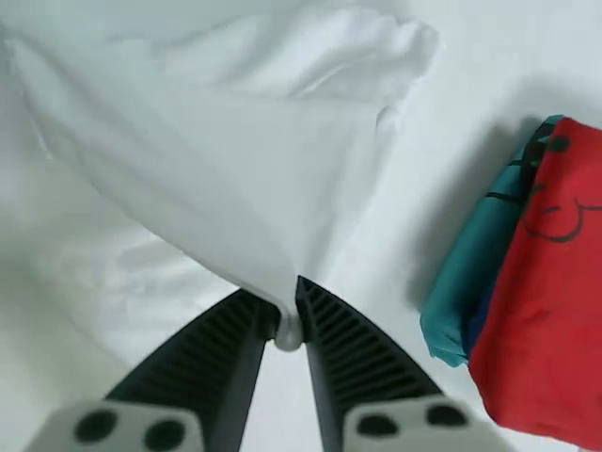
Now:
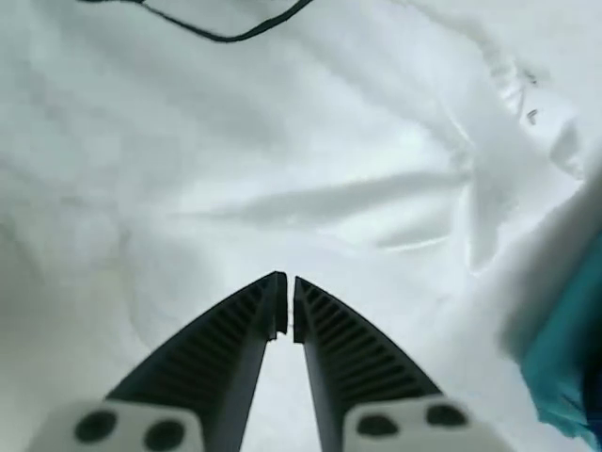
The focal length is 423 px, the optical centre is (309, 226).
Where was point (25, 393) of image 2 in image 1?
[34, 359]
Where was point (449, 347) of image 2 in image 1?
[366, 304]
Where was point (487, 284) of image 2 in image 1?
[391, 253]
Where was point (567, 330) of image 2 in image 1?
[449, 283]
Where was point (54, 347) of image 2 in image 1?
[54, 321]
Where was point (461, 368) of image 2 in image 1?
[377, 320]
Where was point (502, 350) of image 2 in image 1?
[409, 304]
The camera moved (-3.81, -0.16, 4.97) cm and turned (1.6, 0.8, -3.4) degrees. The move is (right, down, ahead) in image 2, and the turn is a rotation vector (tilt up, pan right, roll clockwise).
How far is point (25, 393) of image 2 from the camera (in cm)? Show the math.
Same point in image 1: (34, 359)
Lens distortion: small
Without the rotation = (34, 359) rotated by (-1.6, -0.8, 3.4) degrees = (15, 356)
Shift in y = 356 - 393 = -37 px
Pixels from centre = 356 - 226 = 130 px
Depth = (focal length * move down - pixels from centre * move ahead) / shift = (423 * (-0.16) - 130 * 4.97) / (-37) = (-67.68 - 646.1) / (-37) = -713.78 / (-37) = 19.3 cm
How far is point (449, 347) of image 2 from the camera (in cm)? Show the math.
Same point in image 1: (366, 304)
Lens distortion: small
Without the rotation = (366, 304) rotated by (-1.6, -0.8, 3.4) degrees = (355, 319)
Shift in x = 355 - 449 = -94 px
Pixels from centre = 355 - 309 = 46 px
Depth = (focal length * move right - pixels from centre * move ahead) / shift = (423 * (-3.81) - 46 * 4.97) / (-94) = (-1611.63 - 228.62) / (-94) = -1840.25 / (-94) = 19.6 cm
